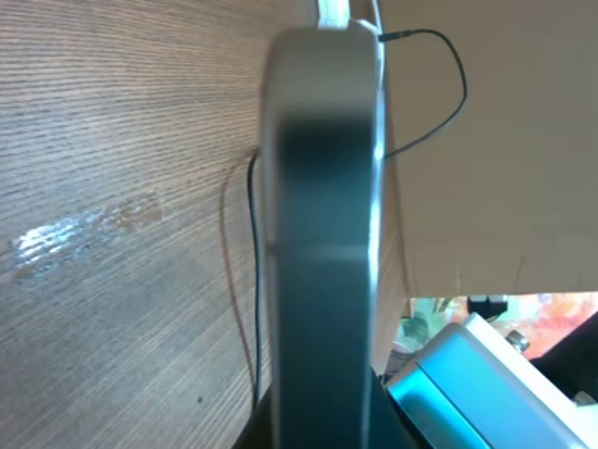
how far away is the spot at x=580, y=352 from the camera in this shot
Reply in plain English.
From where the picture was taken, the spot at x=580, y=352 is about 17.6 cm away.
From this vantage point, how far off is the spot at x=470, y=105? Reply in plain English.
The spot at x=470, y=105 has a depth from the camera of 87.7 cm.
Distance from camera: which is greater, the spot at x=591, y=370 or the spot at x=591, y=220? Reply in plain English.
Depth comparison of the spot at x=591, y=370 and the spot at x=591, y=220: the farther is the spot at x=591, y=220.
The spot at x=506, y=385 is less than 20 cm from camera, true? Write 1 for yes and 0 for no.
1
Quick one: depth of the spot at x=216, y=357? Reply in plain English.
The range from the camera to the spot at x=216, y=357 is 30.3 cm.
Distance of the spot at x=164, y=143 from the lens? Reply in plain English.
The scene depth at the spot at x=164, y=143 is 26.5 cm.
